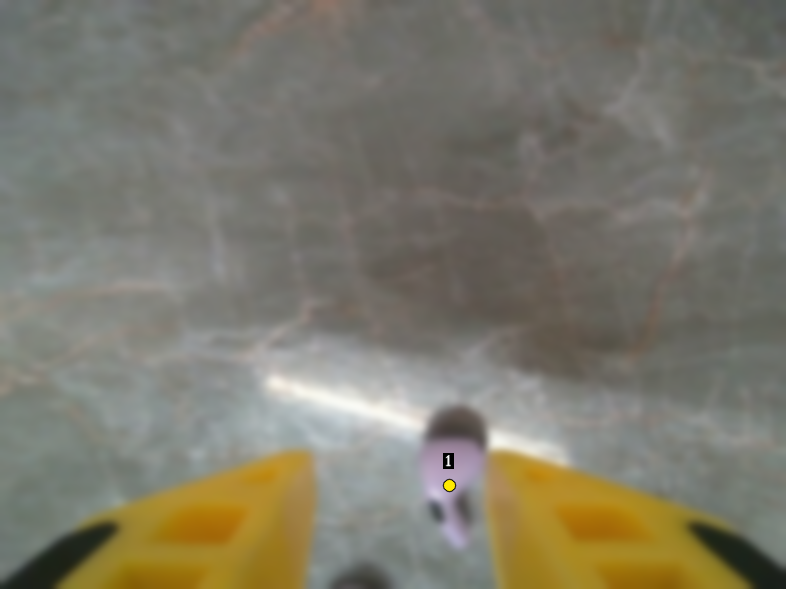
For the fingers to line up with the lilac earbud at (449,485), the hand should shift 1.2 cm right.
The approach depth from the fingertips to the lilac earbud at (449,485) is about 1.4 cm.
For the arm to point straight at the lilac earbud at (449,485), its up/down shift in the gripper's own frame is 1.9 cm down.
